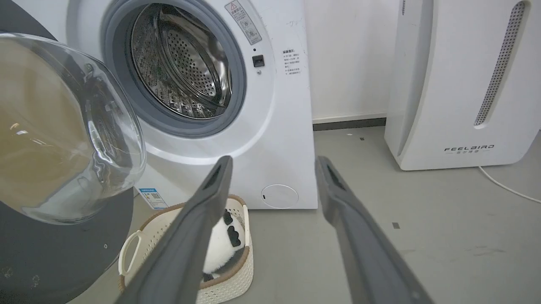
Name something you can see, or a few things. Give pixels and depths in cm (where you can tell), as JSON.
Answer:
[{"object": "door", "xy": [64, 253]}, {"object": "machine", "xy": [279, 126], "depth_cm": 48.9}]

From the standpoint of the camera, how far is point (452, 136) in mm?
614

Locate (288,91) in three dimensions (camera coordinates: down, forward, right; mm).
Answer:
(-121, 436, 38)

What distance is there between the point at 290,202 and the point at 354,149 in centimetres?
43.2

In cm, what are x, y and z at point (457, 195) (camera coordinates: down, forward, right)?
(14.5, 62.0, 57.8)

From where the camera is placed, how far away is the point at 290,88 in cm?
43.3

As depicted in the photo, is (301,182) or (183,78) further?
(183,78)

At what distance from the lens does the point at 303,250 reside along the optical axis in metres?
0.577

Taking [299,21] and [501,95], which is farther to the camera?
[501,95]

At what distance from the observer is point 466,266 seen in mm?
464

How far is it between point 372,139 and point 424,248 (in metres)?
0.513

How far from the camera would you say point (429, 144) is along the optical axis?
0.644 metres

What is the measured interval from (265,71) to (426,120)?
500 millimetres

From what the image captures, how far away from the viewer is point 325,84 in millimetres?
926

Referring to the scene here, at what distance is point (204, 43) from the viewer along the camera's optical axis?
2.516 ft

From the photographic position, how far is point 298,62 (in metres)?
0.399

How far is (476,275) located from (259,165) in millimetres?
571

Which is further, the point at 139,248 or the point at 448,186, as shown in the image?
the point at 448,186
